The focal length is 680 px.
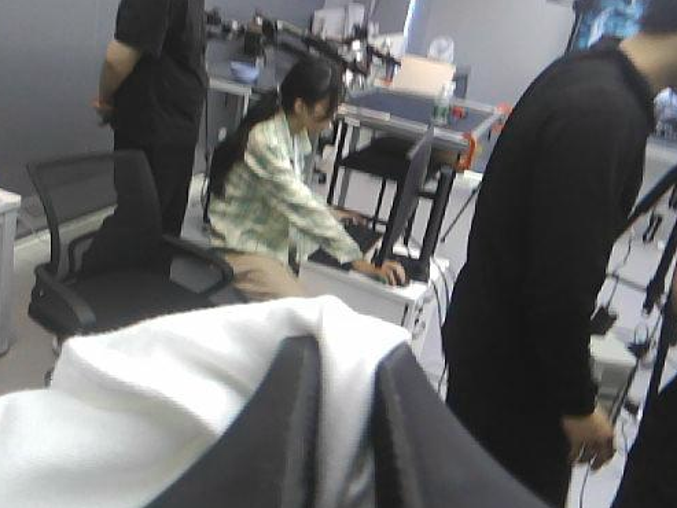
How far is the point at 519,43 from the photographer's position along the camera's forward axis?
4.668 metres

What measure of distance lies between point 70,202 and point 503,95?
353.8 centimetres

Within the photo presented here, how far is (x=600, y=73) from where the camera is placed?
0.898 metres

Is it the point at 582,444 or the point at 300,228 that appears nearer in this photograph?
the point at 582,444

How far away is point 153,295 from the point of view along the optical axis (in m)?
2.041

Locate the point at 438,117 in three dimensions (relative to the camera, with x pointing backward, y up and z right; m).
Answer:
(-2.715, 0.553, 0.406)

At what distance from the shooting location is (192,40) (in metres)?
2.004

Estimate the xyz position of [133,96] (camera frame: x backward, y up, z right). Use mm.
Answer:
(-2030, 476, -619)

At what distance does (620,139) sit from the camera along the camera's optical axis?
2.750 feet

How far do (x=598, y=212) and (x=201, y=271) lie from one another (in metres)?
1.532

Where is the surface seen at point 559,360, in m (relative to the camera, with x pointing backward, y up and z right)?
(-0.940, -0.144, 0.300)

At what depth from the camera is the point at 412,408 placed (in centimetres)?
9.4

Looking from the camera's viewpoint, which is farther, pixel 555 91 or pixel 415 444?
pixel 555 91

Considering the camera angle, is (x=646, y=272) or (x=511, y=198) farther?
(x=646, y=272)

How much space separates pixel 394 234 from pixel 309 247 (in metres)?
0.299

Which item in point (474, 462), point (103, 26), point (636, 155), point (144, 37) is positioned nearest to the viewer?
point (474, 462)

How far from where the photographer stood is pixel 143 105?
203.2 centimetres

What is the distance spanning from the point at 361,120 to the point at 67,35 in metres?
1.307

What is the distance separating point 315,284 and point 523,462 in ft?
4.125

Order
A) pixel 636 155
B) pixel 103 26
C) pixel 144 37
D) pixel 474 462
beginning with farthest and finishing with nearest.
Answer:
1. pixel 103 26
2. pixel 144 37
3. pixel 636 155
4. pixel 474 462

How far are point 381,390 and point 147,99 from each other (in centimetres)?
206.7

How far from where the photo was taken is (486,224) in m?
1.000

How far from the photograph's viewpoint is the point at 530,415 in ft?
3.408
